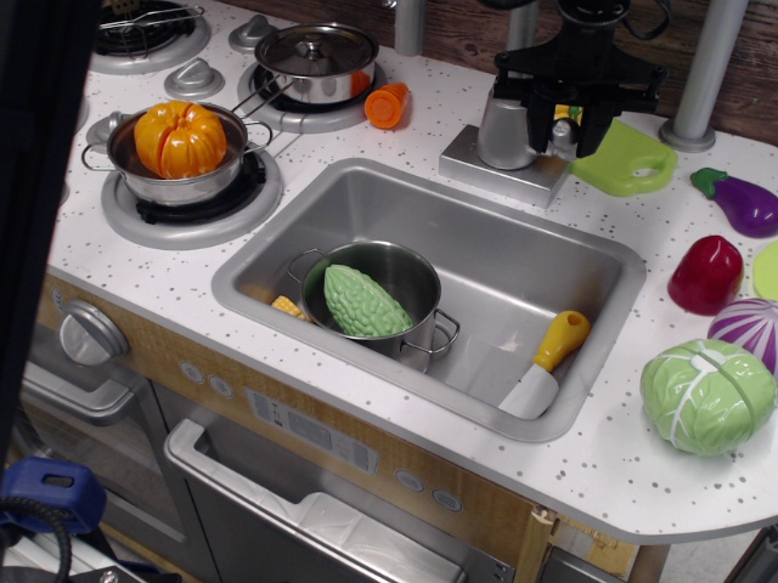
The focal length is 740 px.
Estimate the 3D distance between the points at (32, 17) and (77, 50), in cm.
1.2
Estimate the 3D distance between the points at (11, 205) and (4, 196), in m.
0.003
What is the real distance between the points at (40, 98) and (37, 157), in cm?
1.3
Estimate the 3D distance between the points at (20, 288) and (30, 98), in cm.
4.4
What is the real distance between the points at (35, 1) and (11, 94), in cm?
1.8
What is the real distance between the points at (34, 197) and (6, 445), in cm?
6.7
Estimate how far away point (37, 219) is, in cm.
16.3
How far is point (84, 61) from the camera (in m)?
0.154
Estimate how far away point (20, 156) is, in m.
0.152
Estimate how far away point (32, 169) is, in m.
0.156
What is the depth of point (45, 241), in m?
0.167
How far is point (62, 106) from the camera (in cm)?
15.5
